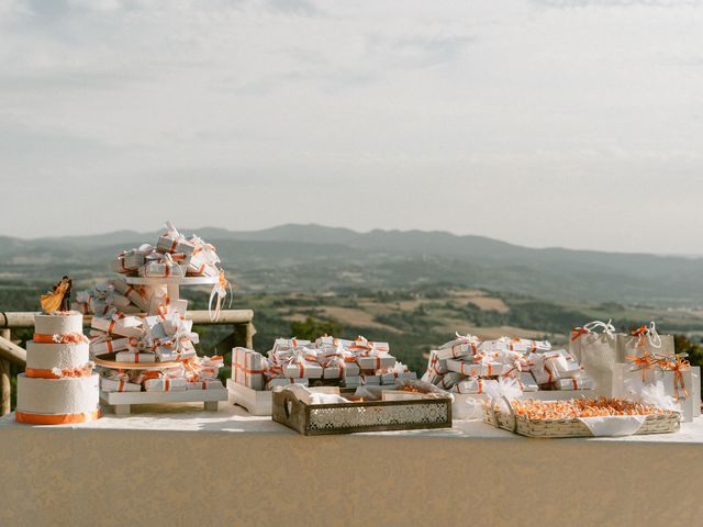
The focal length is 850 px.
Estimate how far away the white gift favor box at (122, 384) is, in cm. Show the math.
Edges: (100, 384), (141, 386)
Physical span ≈ 17.7 cm
Span in pixels = √((141 − 100)² + (386 − 384)²) = 41 px
Depth = focal length × physical span / span in pixels = 850 × 17.7 / 41 = 367.0 cm
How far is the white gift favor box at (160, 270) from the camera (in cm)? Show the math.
Edges: (142, 269), (185, 269)
Physical span ≈ 19.9 cm
Span in pixels = 185 − 142 = 43 px
Depth = focal length × physical span / span in pixels = 850 × 19.9 / 43 = 393.4 cm
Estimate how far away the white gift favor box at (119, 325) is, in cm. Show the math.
Edges: (90, 326), (141, 326)
Physical span ≈ 22.8 cm
Span in pixels = 141 − 90 = 51 px
Depth = focal length × physical span / span in pixels = 850 × 22.8 / 51 = 380.0 cm
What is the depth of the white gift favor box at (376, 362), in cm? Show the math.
Edges: (356, 363), (396, 360)
Physical span ≈ 18.2 cm
Span in pixels = √((396 − 356)² + (363 − 360)²) = 40 px
Depth = focal length × physical span / span in pixels = 850 × 18.2 / 40 = 386.8 cm
